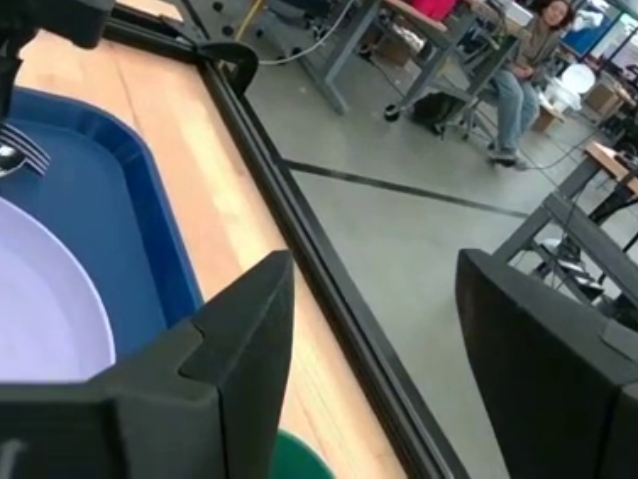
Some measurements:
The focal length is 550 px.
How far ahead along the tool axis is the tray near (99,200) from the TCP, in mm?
295 mm
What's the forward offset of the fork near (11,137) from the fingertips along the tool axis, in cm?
29.6 cm
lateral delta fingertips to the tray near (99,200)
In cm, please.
left: 18.4 cm
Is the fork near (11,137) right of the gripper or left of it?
left
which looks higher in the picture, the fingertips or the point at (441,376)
the fingertips
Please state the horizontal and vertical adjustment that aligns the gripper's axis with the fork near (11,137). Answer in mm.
left: 245 mm, then down: 60 mm
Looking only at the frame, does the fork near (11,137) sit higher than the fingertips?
yes
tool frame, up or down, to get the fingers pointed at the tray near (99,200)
down
